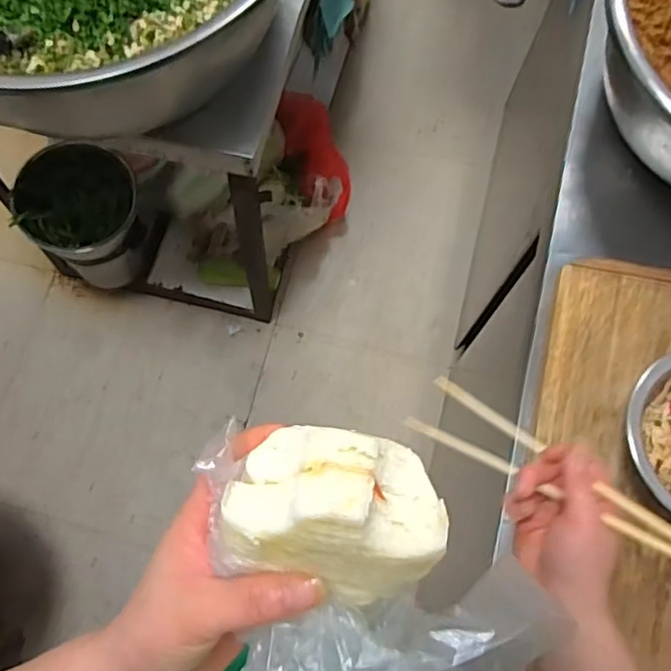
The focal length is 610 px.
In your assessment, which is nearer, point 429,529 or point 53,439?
point 429,529

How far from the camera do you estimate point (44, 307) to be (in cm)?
149.6

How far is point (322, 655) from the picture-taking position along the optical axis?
229mm

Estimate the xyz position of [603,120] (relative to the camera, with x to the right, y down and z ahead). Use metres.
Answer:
(0.322, -0.259, 0.823)

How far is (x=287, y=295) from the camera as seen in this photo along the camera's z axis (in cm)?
156.9

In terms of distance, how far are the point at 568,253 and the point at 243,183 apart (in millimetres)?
524

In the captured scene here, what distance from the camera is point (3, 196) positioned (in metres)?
1.19

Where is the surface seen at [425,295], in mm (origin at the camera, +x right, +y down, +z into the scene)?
(217, -93, 1599)

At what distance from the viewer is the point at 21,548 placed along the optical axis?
1.29 meters

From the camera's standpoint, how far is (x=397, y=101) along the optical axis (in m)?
1.79

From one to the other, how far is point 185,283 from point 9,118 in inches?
27.61

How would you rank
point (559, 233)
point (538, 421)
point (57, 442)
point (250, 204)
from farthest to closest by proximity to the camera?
1. point (57, 442)
2. point (250, 204)
3. point (559, 233)
4. point (538, 421)

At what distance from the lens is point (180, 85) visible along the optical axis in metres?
0.85

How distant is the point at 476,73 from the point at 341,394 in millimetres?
987

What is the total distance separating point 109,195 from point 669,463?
115.4 centimetres

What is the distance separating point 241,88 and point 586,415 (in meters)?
0.70

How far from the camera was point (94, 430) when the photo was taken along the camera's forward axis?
1.43 metres

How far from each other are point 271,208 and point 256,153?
61.9cm

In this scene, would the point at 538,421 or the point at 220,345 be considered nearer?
the point at 538,421

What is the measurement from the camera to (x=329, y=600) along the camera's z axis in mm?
238

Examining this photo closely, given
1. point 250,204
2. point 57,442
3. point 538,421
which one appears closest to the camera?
point 538,421

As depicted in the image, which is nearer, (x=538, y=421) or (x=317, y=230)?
(x=538, y=421)

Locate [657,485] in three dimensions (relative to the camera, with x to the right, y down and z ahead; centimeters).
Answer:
(29.7, 14.4, 59.3)
